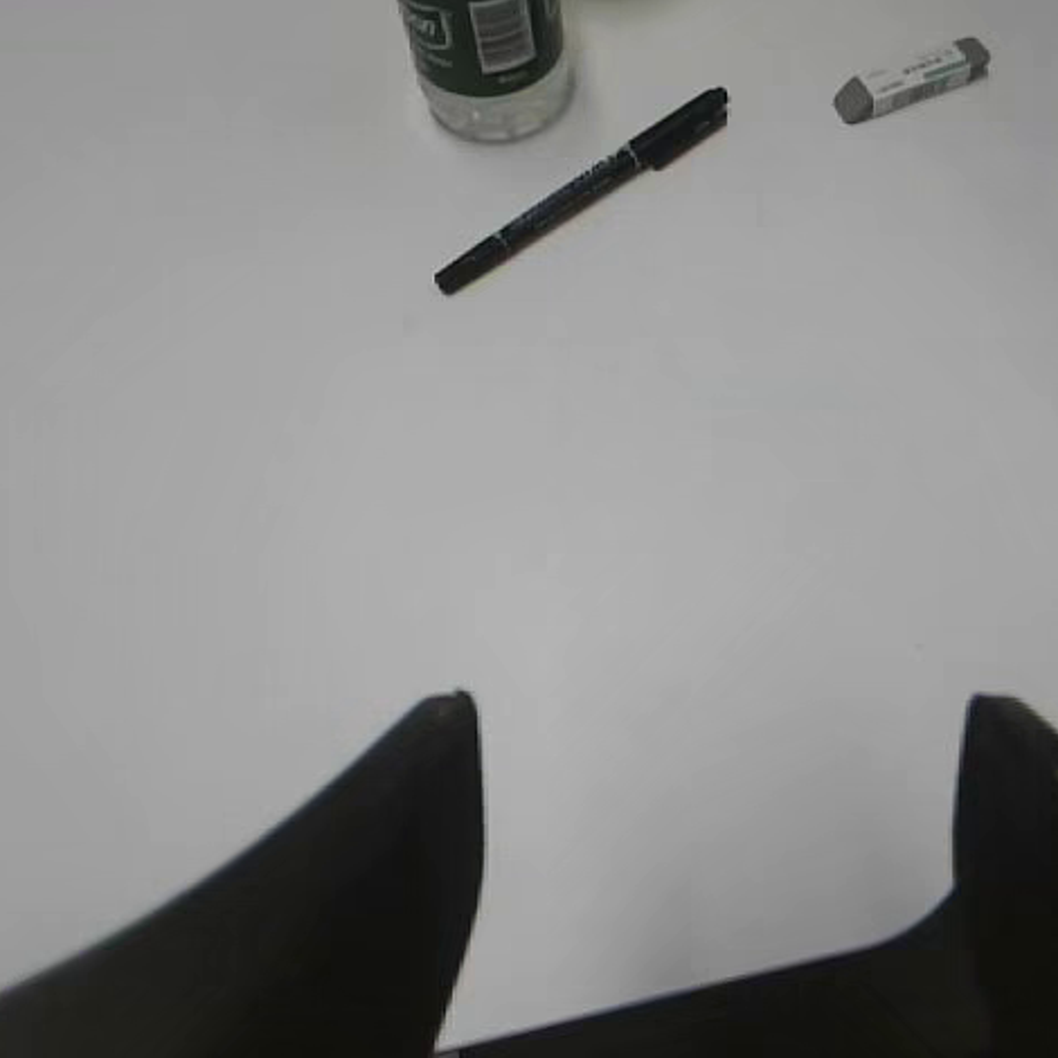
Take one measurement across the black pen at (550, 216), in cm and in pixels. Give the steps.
Actual size ≈ 13.9 cm
Opposite edges: (441, 290), (728, 99)
Apparent size = √((728 − 441)² + (290 − 99)²) = 345 px
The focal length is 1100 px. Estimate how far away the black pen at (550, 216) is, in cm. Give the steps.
Distance = focal length × actual size ÷ apparent size = 1100 × 13.9 ÷ 345 = 44.3 cm
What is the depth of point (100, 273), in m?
0.416
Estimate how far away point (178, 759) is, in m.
0.332
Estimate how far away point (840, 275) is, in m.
0.415
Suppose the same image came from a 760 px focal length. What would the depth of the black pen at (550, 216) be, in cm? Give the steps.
Distance = focal length × actual size ÷ apparent size = 760 × 13.9 ÷ 345 = 30.6 cm
